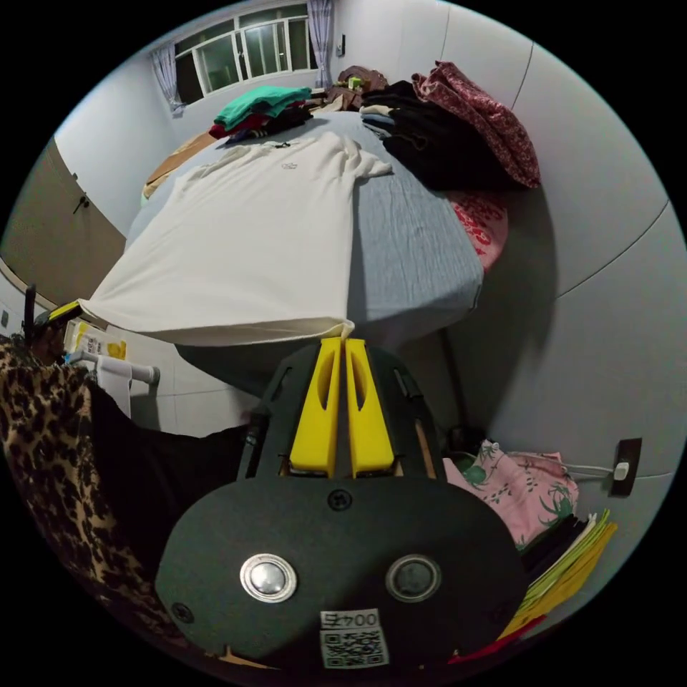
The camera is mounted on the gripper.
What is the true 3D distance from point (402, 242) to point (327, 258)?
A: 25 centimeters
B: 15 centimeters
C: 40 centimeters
B
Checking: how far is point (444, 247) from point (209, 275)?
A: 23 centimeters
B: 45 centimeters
B
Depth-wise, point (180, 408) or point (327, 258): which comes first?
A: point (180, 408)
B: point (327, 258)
B
